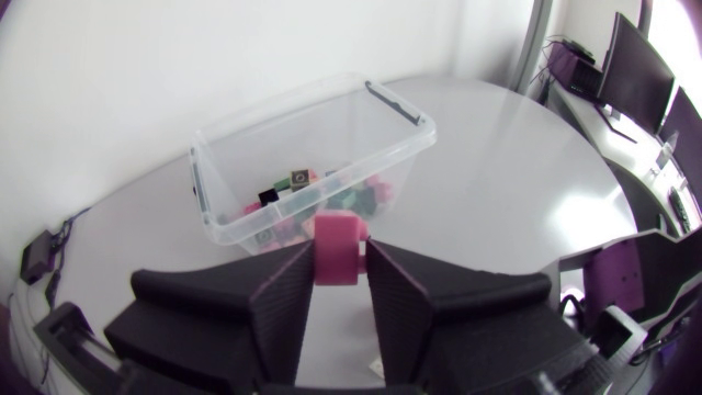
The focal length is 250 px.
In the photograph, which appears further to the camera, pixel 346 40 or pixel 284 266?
pixel 346 40

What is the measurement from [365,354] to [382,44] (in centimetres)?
70.8

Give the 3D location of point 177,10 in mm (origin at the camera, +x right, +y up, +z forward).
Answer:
(-315, 325, 318)

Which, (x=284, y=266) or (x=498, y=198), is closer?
(x=284, y=266)

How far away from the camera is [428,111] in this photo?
0.61 metres

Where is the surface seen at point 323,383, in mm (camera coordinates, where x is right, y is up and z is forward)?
(-23, -263, 239)

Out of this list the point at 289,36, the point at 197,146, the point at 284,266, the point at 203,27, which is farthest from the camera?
the point at 289,36

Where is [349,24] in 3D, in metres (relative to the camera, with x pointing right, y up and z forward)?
(0.022, 0.384, 0.534)

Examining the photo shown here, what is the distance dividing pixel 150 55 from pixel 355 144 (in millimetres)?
464

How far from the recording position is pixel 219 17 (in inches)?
14.90

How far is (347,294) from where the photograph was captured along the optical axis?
323 mm

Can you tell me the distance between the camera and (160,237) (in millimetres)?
380

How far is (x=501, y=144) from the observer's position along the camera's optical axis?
1.710 ft

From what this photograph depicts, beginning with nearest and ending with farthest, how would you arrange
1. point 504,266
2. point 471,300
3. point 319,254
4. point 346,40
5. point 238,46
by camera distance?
point 471,300, point 319,254, point 504,266, point 238,46, point 346,40

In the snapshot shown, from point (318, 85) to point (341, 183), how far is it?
7.47 inches

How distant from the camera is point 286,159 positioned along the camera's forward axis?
408 millimetres

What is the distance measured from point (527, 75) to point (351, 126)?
30.01 inches

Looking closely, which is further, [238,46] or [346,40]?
[346,40]

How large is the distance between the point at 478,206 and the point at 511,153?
21.8 centimetres

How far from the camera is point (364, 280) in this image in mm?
336

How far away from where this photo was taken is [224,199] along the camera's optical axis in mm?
314

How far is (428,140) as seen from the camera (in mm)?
274

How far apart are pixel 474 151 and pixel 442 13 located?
485 mm
